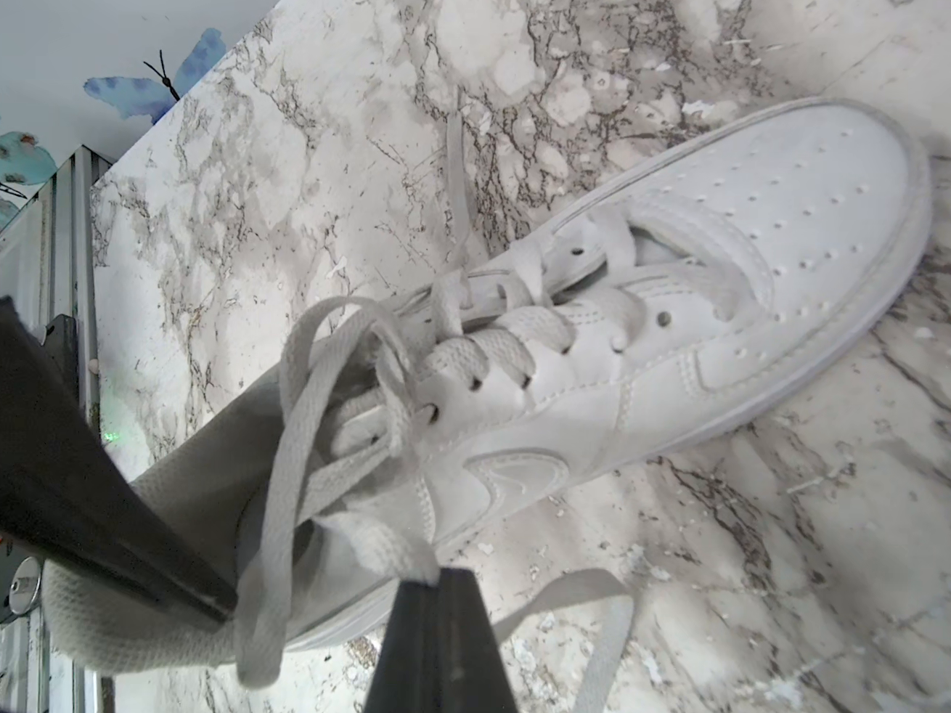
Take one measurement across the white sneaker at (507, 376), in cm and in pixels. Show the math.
Real span ≈ 26.5 cm
Edges: (51, 627), (921, 149)
Apparent span = √((921 − 51)² + (627 − 149)²) = 993 px
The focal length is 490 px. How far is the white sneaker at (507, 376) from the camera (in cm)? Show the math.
Distance = focal length × real span ÷ apparent span = 490 × 26.5 ÷ 993 = 13.1 cm
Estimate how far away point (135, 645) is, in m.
0.131
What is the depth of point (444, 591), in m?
0.086
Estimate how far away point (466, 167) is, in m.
0.267
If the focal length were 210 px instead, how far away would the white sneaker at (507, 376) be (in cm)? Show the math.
Distance = focal length × real span ÷ apparent span = 210 × 26.5 ÷ 993 = 5.6 cm
